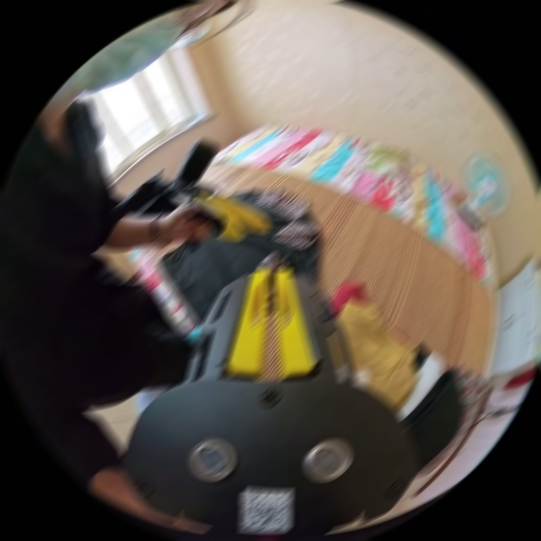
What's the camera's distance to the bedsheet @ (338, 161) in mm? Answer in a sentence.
It's 796 millimeters away.

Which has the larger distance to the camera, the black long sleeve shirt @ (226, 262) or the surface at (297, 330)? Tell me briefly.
The black long sleeve shirt @ (226, 262), I'd say.

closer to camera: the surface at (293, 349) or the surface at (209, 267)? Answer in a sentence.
The surface at (293, 349) is nearer the lens.

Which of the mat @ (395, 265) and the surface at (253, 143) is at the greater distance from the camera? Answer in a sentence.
It's the surface at (253, 143).

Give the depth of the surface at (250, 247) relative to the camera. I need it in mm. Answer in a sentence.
Its depth is about 569 millimeters.

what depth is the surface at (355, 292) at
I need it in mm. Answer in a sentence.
Its depth is about 402 millimeters.

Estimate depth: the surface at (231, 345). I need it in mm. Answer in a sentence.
It's about 68 millimeters away.

